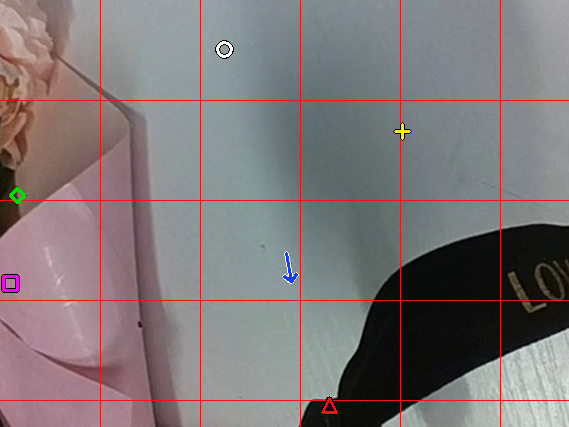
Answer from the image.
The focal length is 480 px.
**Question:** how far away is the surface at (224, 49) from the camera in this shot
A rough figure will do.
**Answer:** Roughly 20 cm.

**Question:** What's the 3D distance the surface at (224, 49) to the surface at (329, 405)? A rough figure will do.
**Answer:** Roughly 15 cm.

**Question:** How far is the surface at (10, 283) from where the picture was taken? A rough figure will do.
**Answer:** Roughly 20 cm.

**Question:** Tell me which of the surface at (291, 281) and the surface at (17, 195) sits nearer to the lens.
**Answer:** The surface at (291, 281).

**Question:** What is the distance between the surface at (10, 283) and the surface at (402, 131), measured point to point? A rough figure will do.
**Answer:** Roughly 18 cm.

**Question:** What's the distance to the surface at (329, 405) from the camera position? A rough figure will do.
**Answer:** Roughly 9 cm.

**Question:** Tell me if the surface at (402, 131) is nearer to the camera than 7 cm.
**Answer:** No.

